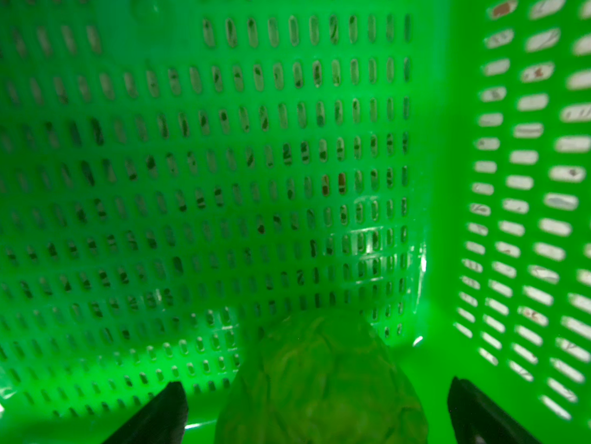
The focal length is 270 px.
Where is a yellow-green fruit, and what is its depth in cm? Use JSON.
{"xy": [321, 418], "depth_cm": 7.1}
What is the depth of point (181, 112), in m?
0.089
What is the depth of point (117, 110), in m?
0.085
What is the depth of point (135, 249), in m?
0.100
